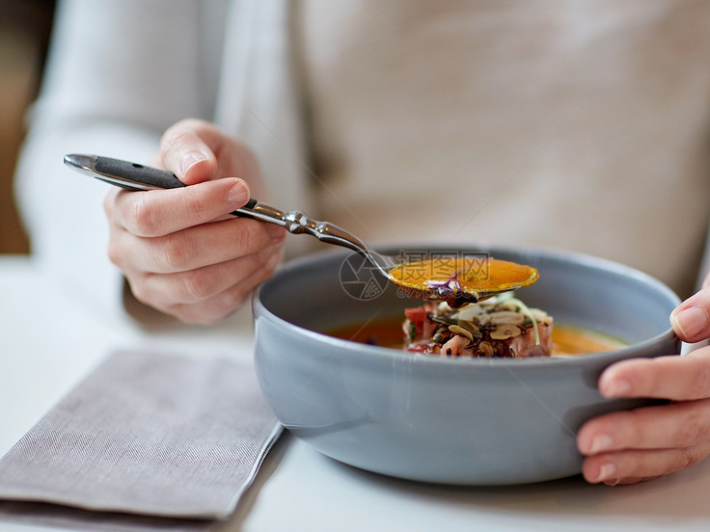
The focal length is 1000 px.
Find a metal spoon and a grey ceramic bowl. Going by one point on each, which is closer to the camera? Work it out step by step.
Metal spoon: at (284, 219), depth ≈ 42.6 cm
Grey ceramic bowl: at (448, 390), depth ≈ 34.6 cm
Comparison: 34.6 < 42.6
Closer to the camera: grey ceramic bowl
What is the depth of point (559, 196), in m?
0.628
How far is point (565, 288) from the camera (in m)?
0.490
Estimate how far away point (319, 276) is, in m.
0.473
